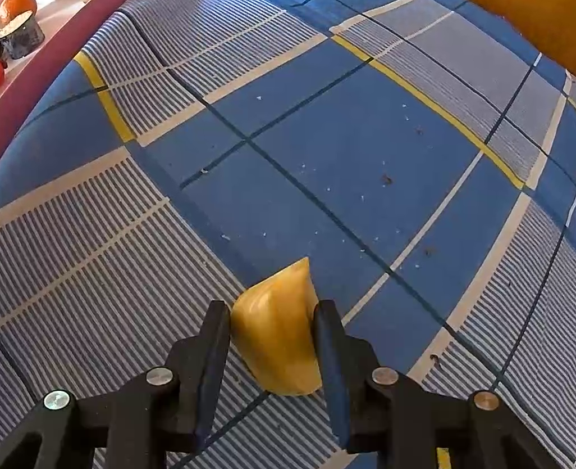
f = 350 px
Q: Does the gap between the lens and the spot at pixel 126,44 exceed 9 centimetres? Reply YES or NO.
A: YES
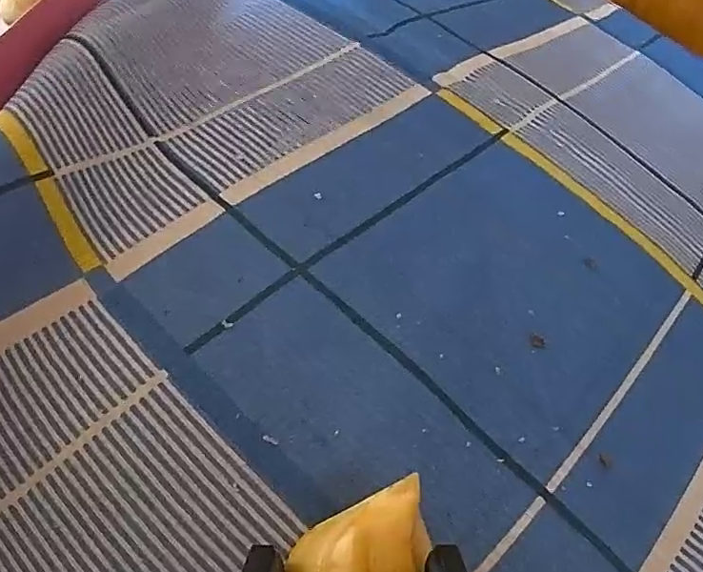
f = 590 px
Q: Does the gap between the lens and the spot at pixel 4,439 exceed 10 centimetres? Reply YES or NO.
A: YES
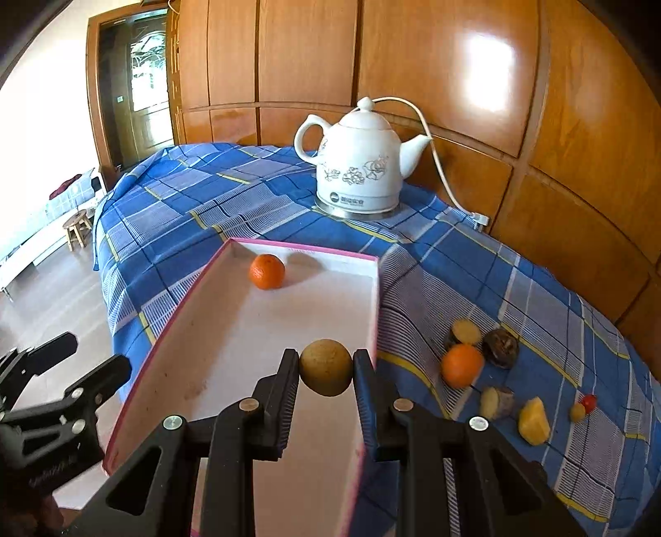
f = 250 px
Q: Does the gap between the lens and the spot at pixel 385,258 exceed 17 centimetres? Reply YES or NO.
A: YES
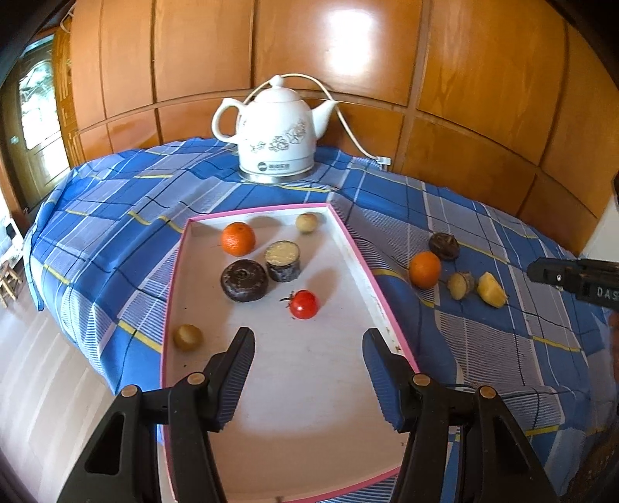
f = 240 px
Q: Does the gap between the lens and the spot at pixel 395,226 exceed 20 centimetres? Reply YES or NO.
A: YES
